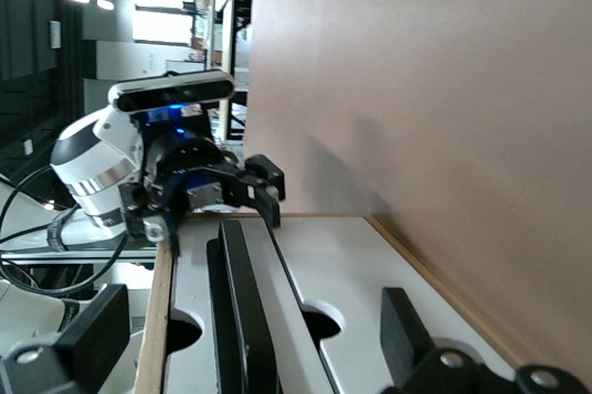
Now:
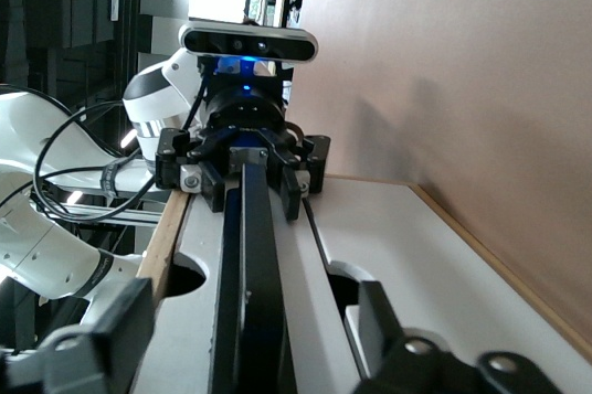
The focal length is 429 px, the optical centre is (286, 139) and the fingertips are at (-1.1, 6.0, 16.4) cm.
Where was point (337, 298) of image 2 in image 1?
[312, 333]
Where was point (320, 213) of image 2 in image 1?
[287, 253]
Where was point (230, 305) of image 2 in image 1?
[228, 352]
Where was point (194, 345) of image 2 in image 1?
[204, 391]
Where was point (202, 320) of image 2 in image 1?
[206, 368]
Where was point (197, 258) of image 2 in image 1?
[191, 312]
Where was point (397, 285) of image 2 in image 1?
[360, 315]
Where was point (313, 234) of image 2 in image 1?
[284, 275]
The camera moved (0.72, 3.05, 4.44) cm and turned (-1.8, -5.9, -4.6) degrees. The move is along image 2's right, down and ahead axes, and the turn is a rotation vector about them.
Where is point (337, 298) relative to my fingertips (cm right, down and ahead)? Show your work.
Same point in image 1: (312, 333)
Lens distortion: small
Corrected for the turn = (312, 333) rotated by (1.8, 5.9, 4.6) degrees = (341, 322)
Disparity in y = 322 - 298 = 24 px
Pixels from centre = 322 - 139 = 183 px
Depth = (focal length * move down - pixels from centre * move ahead) / disparity = (429 * 3.05 - 183 * 4.44) / 24 = (1308.45 - 812.52) / 24 = 495.93 / 24 = 20.7 cm
Right of the camera = (x - centre x) * depth / focal length = (337 - 286) * 20.7 / 429 = 2.5 cm
Down from the camera = (y - centre y) * depth / focal length = (298 - 139) * 20.7 / 429 = 7.7 cm
From the fingertips = (right, down, depth) - fingertips = (2.5, 7.7, 20.7) - (-1.1, 6.0, 16.4) = (3.6, 1.7, 4.3) cm
Between the fingers? no
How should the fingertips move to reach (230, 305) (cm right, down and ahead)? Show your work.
Same point in image 1: (228, 352)
Lens distortion: small
Corrected for the turn = (228, 352) rotated by (1.8, 5.9, 4.6) degrees = (257, 330)
Disparity in x = 257 - 230 = 27 px
Pixels from centre = 257 - 286 = -29 px
Depth = (focal length * move right - pixels from centre * move ahead) / disparity = (429 * 0.72 - (-29) * 4.44) / 27 = (308.88 - (-128.76)) / 27 = 437.64 / 27 = 16.2 cm
Right of the camera = (x - centre x) * depth / focal length = (230 - 286) * 16.2 / 429 = -2.1 cm
Down from the camera = (y - centre y) * depth / focal length = (305 - 139) * 16.2 / 429 = 6.3 cm
From the fingertips = (right, down, depth) - fingertips = (-2.1, 6.3, 16.2) - (-1.1, 6.0, 16.4) = (-1.0, 0.3, -0.2) cm
Between the fingers? yes
